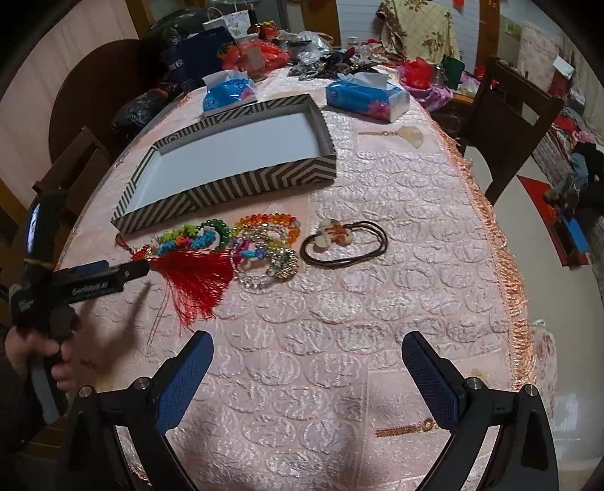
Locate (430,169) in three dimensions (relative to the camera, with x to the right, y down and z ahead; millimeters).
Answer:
(166, -130, 254)

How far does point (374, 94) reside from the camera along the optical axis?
294mm

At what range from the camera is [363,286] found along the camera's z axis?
0.194m

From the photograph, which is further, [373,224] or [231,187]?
[231,187]

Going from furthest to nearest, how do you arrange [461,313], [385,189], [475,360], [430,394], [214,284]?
[385,189] > [214,284] > [461,313] > [475,360] > [430,394]

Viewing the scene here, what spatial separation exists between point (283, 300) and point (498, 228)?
0.253 meters

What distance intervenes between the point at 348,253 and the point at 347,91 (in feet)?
1.038

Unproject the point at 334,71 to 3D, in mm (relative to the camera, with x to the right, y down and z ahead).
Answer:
(82, -534, 460)

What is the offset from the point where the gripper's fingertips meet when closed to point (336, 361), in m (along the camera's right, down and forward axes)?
(0.024, 0.035, 0.039)

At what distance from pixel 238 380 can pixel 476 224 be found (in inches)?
11.22

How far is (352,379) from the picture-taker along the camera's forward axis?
0.159 meters

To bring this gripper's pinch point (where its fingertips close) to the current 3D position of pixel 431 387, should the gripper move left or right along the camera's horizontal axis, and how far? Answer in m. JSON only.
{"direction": "right", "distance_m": 0.050}

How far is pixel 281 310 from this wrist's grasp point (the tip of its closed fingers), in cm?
6.9

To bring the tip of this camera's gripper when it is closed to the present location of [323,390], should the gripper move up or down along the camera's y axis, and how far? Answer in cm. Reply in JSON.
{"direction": "down", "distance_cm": 5.6}

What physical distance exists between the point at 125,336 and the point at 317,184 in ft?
0.945

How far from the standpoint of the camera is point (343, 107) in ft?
1.131

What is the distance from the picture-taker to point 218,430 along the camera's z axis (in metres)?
0.149

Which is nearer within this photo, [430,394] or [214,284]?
[430,394]

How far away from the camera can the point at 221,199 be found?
0.261 metres

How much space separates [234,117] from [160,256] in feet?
0.962

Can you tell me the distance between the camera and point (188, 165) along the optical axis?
0.330 meters

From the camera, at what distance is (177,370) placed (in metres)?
0.073

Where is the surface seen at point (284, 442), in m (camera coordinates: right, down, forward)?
(-0.015, 0.133, 0.141)

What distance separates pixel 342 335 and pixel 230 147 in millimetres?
335

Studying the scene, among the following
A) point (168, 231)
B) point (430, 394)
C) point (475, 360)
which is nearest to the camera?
point (430, 394)

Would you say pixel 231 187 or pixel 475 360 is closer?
pixel 475 360

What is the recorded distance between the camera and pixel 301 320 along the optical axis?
0.188 m
